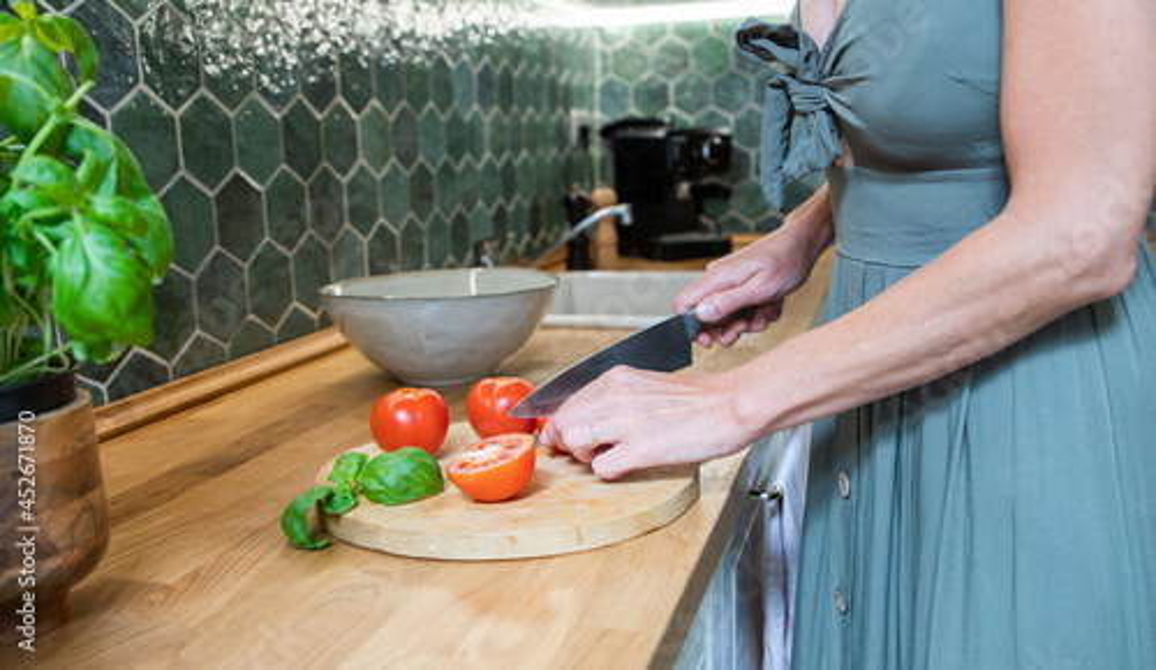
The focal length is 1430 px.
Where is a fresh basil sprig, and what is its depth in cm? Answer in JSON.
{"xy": [371, 484], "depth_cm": 111.8}
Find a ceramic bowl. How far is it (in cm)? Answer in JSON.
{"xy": [440, 319], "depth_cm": 150.0}
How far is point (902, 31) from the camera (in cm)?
111.3
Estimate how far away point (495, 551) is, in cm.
107.2
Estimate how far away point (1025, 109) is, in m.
1.020
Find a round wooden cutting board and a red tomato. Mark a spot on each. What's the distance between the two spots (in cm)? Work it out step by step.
Round wooden cutting board: pixel (521, 516), depth: about 110.0 cm
Red tomato: pixel (495, 467), depth: about 110.0 cm
Difference across the image: about 4.2 cm
Depth difference = 110.0 - 110.0 = 0.0 cm
Distance = sqrt(difference across the image^2 + depth difference^2) = sqrt(4.2^2 + 0.0^2) = 4.2 cm
